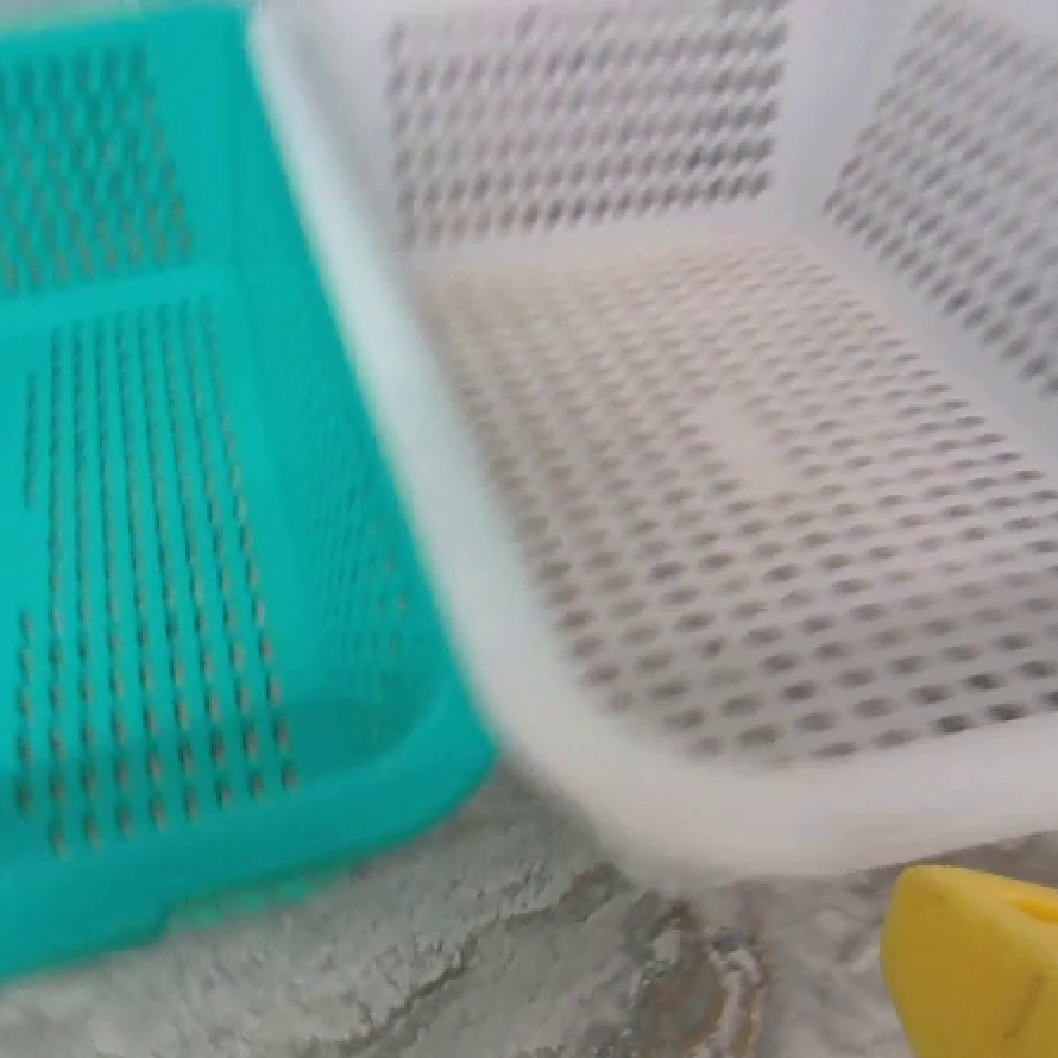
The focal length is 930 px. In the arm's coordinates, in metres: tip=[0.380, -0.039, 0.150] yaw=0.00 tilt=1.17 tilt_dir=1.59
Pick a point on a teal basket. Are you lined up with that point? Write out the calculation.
Teal basket: at (250, 833)
Spot straight below the gripper: below the picture
Gap right in the picture ≈ -0.027 m
Gap up in the picture ≈ 0.026 m
Picture right, in the arm's axes = (cos(yaw), sin(yaw)) = (cos(0.00), sin(0.00)) = (1.000, 0.000)
Picture up, in the arm's axes = (-sin(yaw), cos(yaw)) = (0.000, 1.000)
Move = gap right × picture right + gap up × picture up = -0.027 × (1.000, 0.000) + 0.026 × (0.000, 1.000) = (-0.027, 0.026) m
New position = tip + move = (0.380, -0.039) + (-0.027, 0.026) = (0.353, -0.013) m
Distance to move = √((-0.027)² + 0.026²) = 0.037 m
Lined up (within 0.02 m)? 0.037 ≥ 0.02, so no
